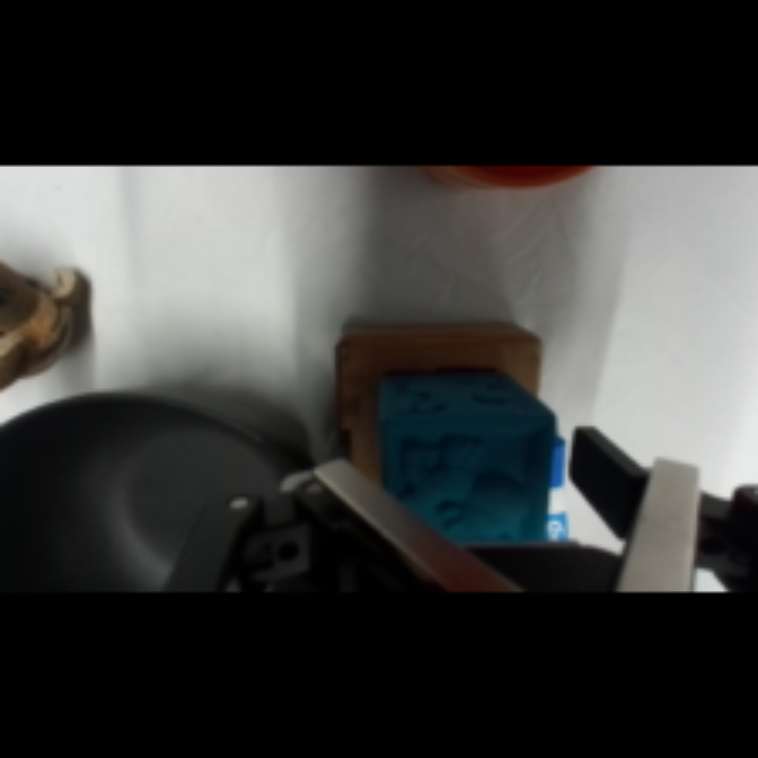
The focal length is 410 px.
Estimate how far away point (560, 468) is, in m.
0.21
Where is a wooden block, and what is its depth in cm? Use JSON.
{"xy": [367, 357], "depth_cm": 17.3}
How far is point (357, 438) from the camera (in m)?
0.18
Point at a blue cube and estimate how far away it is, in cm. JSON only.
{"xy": [468, 455], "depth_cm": 13.5}
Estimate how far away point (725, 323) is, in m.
0.20
